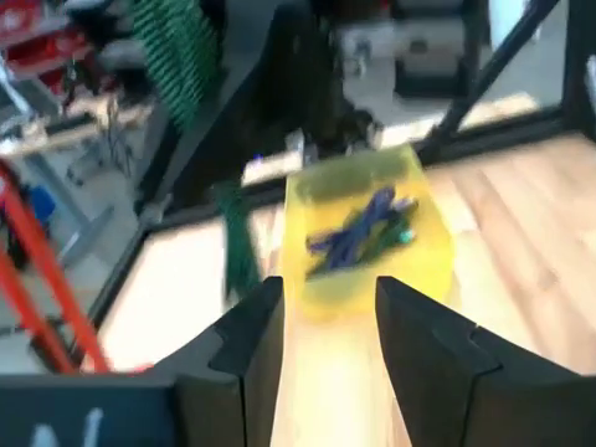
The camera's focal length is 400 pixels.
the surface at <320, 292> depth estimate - 433 millimeters
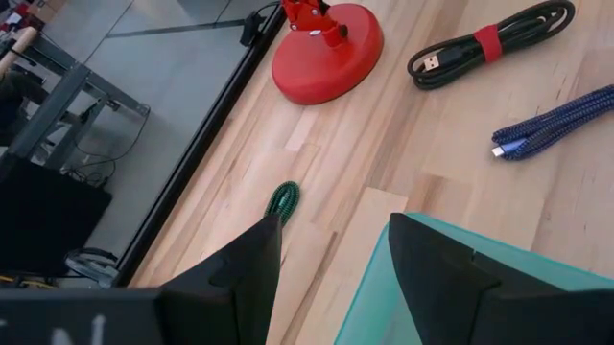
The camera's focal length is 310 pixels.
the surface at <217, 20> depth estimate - 2778 millimeters
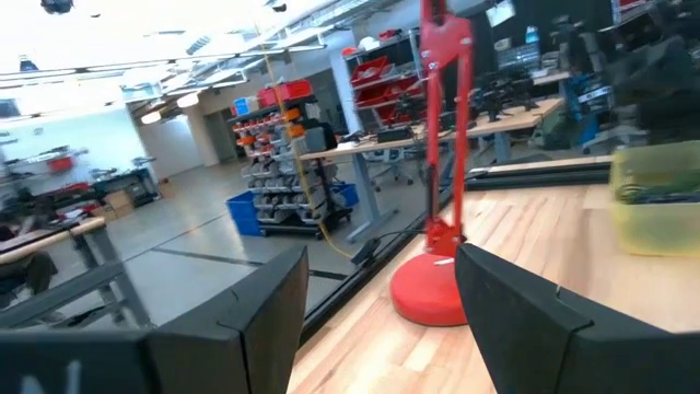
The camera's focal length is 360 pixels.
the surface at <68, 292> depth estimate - 2391 millimeters
